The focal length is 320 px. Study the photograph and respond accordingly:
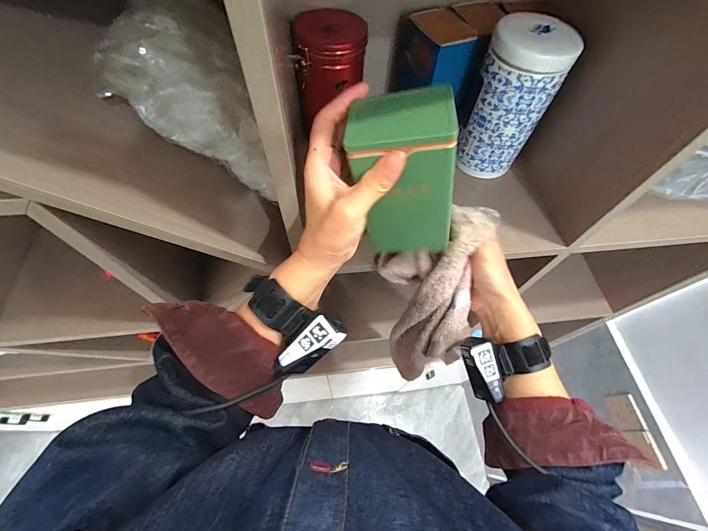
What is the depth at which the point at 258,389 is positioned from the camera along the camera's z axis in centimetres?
30.3

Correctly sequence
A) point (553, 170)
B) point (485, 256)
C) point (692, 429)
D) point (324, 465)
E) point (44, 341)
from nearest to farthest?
point (324, 465) → point (485, 256) → point (553, 170) → point (44, 341) → point (692, 429)

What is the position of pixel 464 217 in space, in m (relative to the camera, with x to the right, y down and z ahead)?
(0.122, -0.054, 0.350)

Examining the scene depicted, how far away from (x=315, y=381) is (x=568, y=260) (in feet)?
4.562

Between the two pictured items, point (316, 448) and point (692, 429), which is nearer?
point (316, 448)

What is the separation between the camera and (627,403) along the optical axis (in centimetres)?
83.8

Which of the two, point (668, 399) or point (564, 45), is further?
point (668, 399)

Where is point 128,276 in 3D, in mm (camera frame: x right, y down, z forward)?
(-267, 13, 374)

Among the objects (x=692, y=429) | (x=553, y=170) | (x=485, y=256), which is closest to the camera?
(x=485, y=256)

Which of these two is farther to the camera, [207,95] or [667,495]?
[667,495]

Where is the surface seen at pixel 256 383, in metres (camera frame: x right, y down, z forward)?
(-0.092, 0.111, 0.300)

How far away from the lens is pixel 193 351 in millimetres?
279

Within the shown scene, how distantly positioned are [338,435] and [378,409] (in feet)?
5.858

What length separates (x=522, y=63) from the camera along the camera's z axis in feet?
1.189

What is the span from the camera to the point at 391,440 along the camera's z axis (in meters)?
0.305

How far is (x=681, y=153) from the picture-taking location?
0.302 metres

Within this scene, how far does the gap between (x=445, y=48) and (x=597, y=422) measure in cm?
45.8

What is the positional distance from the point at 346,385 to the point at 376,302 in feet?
3.869

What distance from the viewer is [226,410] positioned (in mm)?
300

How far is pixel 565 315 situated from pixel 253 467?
3.108 ft

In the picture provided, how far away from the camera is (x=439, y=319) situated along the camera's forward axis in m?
0.378

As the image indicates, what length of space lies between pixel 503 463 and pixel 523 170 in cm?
40.9

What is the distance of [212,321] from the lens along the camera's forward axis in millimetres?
295
